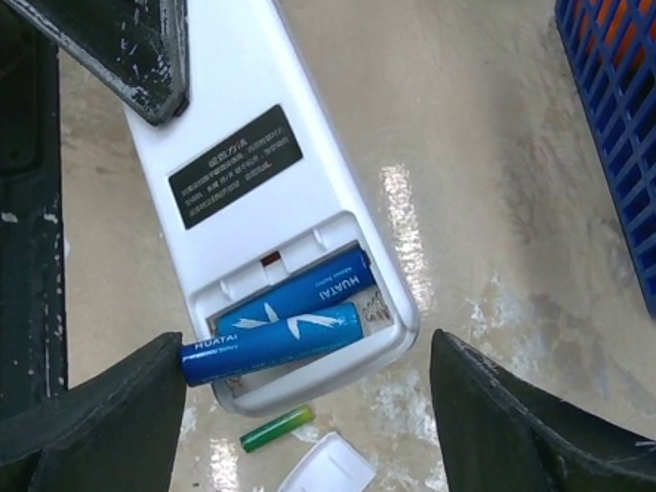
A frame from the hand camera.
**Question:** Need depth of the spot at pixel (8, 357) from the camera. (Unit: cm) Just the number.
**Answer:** 35.1

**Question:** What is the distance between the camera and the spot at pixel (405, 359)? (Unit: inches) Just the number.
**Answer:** 13.4

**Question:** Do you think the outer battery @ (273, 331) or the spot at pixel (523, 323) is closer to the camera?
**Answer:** outer battery @ (273, 331)

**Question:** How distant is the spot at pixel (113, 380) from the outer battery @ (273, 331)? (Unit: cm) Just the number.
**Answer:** 4.0

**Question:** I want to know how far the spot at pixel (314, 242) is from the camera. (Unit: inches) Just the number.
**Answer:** 5.5

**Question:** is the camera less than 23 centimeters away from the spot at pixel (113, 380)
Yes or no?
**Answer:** Yes

